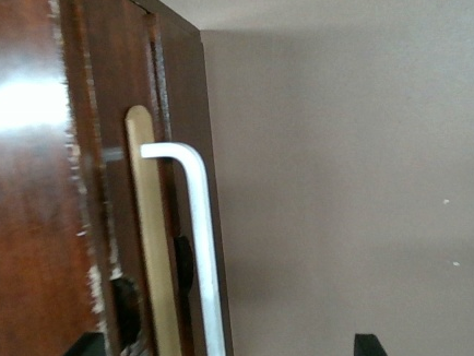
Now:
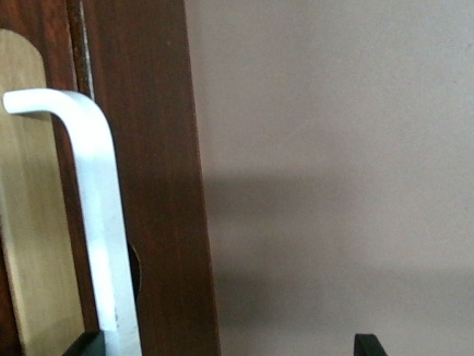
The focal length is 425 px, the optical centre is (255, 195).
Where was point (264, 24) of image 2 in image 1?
[265, 77]
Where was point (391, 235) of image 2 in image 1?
[358, 229]
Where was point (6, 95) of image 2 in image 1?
[142, 146]
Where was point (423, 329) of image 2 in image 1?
[382, 296]
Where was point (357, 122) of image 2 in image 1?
[333, 149]
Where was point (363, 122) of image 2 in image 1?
[337, 149]
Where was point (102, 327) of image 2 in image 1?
[199, 285]
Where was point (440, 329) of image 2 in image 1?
[394, 295]
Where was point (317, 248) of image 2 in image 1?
[305, 241]
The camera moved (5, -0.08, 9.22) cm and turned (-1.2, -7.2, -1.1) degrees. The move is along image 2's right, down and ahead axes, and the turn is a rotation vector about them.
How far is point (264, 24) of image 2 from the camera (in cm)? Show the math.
Match in image 1: (265, 77)
Lens distortion: small
Corrected for the turn = (265, 77) rotated by (1.2, 7.2, 1.1) degrees = (322, 67)
Parallax in x = 322 - 264 = 58 px
Pixels from centre = 322 - 255 = 67 px
Depth = (focal length × move right - pixels from centre × move ahead) / parallax = (425 × 5 - 67 × 9.22) / 58 = (2125 - 617.74) / 58 = 1507.26 / 58 = 26.0 cm
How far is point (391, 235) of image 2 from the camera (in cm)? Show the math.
Match in image 1: (358, 229)
Lens distortion: small
Corrected for the turn = (358, 229) rotated by (1.2, 7.2, 1.1) degrees = (416, 224)
Parallax in x = 416 - 391 = 25 px
Pixels from centre = 416 - 255 = 161 px
Depth = (focal length × move right - pixels from centre × move ahead) / parallax = (425 × 5 - 161 × 9.22) / 25 = (2125 - 1484.42) / 25 = 640.58 / 25 = 25.6 cm
